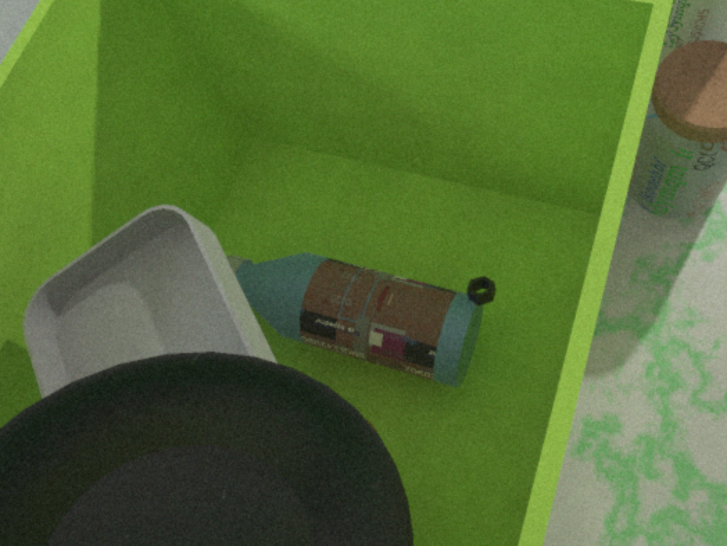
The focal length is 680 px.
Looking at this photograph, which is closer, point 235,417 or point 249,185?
point 235,417

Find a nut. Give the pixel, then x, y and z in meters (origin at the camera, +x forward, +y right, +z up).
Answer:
[483, 296], at (0.413, 0.074, -0.015)

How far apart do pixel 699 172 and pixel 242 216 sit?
0.335 m

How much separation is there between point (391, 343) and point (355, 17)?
0.193 meters

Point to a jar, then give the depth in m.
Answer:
(697, 127), 0.363 m

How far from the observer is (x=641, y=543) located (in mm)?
402

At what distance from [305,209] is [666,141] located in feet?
0.886

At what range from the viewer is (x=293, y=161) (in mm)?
550

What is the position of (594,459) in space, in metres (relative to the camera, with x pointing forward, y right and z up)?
(0.425, 0.149, -0.120)

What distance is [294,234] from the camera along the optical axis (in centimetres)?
52.6

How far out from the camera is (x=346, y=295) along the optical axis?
0.434 m

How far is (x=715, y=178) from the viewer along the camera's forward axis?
1.333ft

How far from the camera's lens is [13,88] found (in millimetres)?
346

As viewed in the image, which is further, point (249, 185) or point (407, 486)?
point (249, 185)

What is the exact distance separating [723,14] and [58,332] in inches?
16.71

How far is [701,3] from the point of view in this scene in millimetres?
381

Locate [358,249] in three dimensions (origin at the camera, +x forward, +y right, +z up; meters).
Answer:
(0.510, -0.003, 0.018)

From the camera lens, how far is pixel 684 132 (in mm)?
371

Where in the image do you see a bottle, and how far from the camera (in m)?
(365, 313), 0.427 m

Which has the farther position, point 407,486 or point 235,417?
point 407,486
